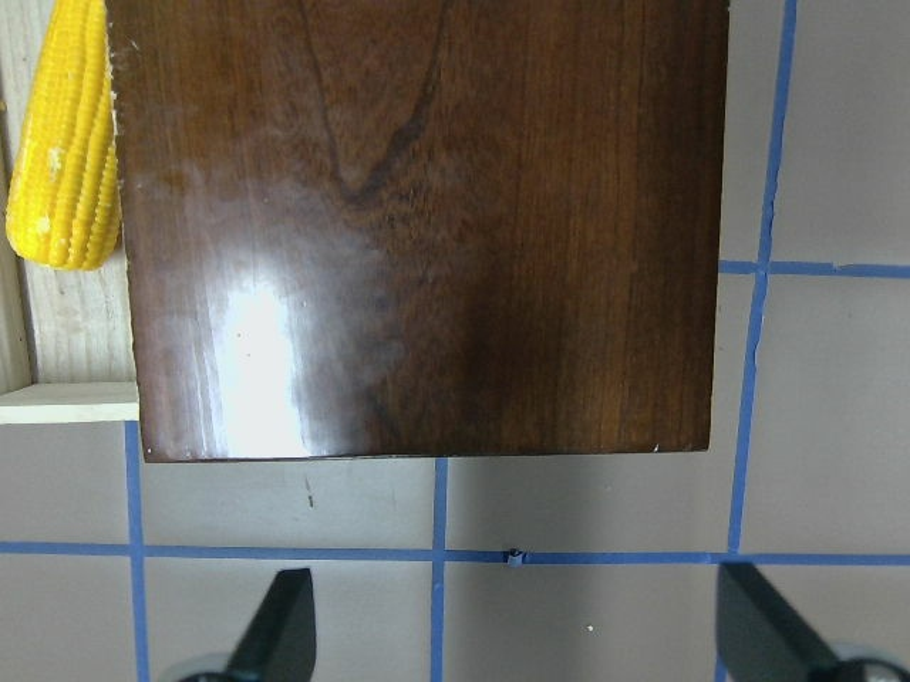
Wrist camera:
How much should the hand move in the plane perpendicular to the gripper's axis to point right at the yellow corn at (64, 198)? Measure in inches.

Correction is 8.2 inches left and 4.3 inches up.

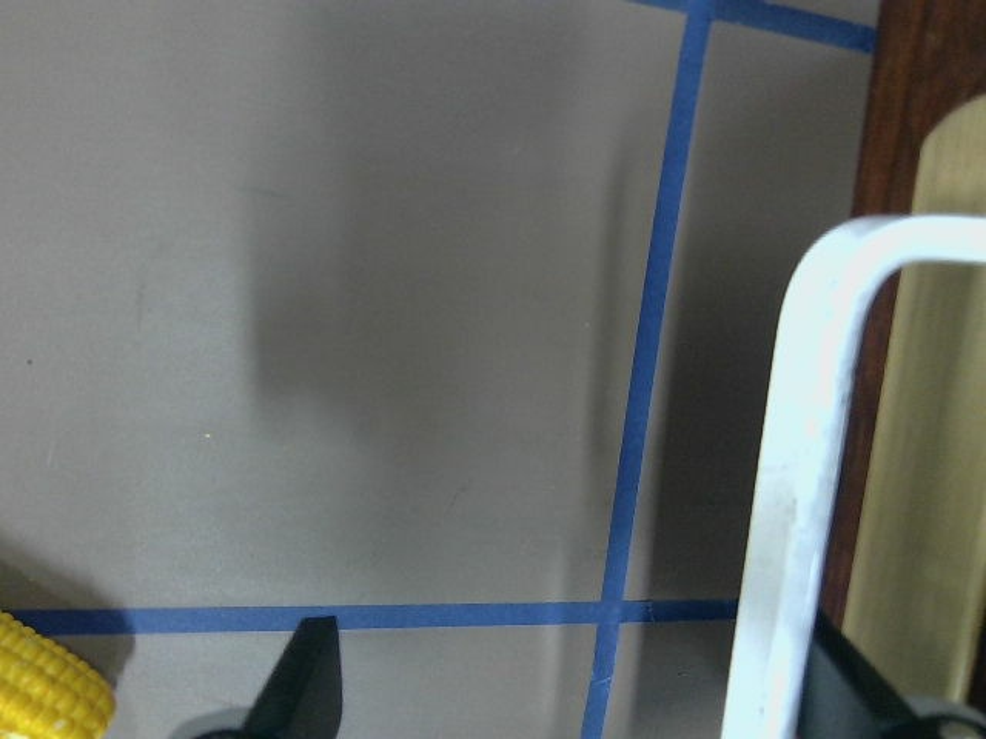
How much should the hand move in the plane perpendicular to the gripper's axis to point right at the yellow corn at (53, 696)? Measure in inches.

Correction is 6.0 inches left and 2.1 inches down.

